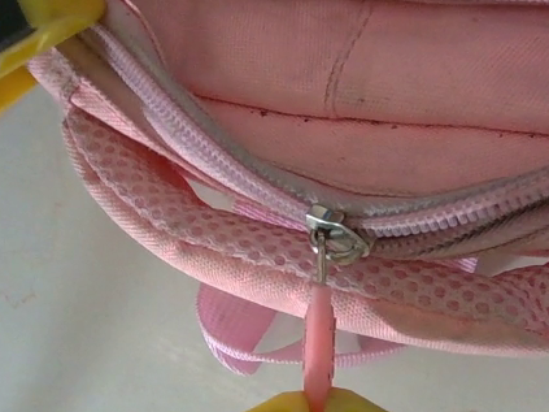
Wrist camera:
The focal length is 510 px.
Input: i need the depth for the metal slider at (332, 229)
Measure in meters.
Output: about 0.098 m
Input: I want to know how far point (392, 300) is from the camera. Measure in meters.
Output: about 0.101 m
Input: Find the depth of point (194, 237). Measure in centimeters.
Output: about 11.0 cm
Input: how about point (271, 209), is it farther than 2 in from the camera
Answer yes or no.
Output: yes
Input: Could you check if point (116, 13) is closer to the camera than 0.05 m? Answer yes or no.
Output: no
